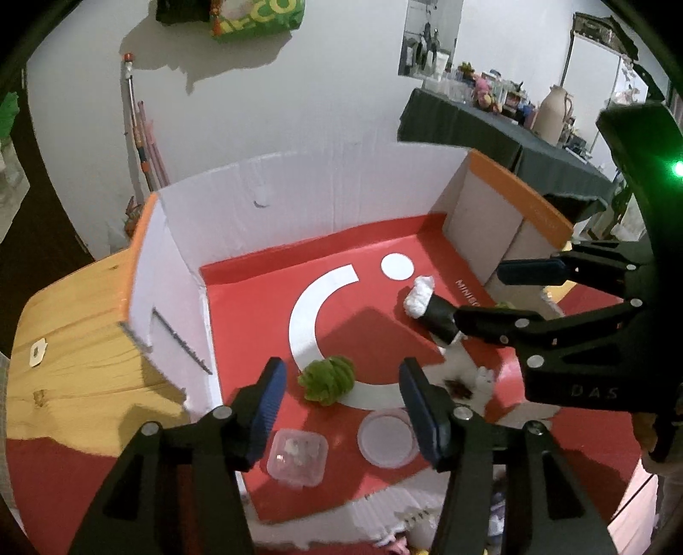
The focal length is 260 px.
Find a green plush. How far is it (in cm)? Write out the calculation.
Location: (327, 380)
Endpoints: (302, 387), (355, 375)
Apparent span = √((355 − 302)² + (387 − 375)²) = 54 px
Physical span ≈ 3.4 cm
Distance = focal length × physical span ÷ apparent span = 260 × 3.4 ÷ 54 = 16.4 cm
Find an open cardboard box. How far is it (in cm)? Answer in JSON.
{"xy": [299, 205], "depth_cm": 19.8}
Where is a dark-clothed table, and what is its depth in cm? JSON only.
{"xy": [491, 132], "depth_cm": 62.9}
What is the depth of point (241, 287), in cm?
22.0
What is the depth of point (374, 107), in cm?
95.8
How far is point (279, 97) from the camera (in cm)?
81.1
